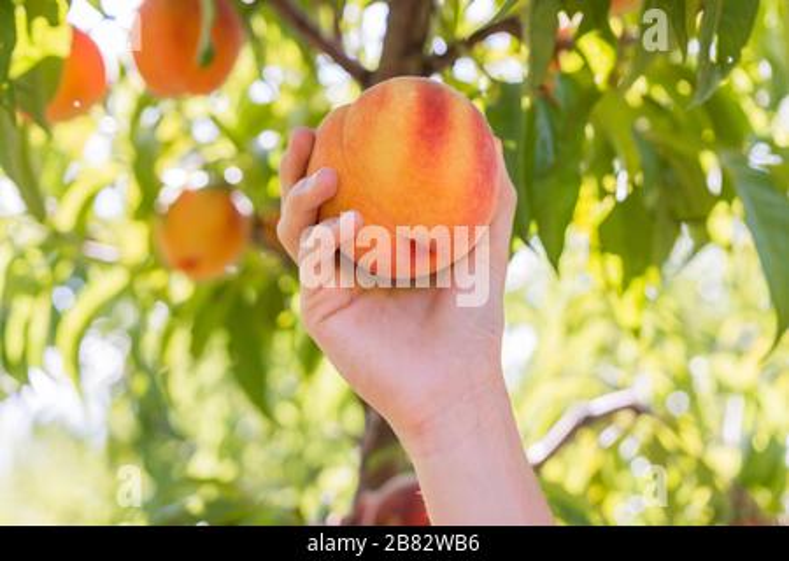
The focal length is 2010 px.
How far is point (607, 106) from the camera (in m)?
0.997
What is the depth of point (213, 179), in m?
1.246
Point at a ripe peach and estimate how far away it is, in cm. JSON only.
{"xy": [411, 165], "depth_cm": 80.0}
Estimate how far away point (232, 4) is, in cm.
104.7
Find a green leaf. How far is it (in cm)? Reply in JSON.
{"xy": [558, 156], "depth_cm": 94.9}
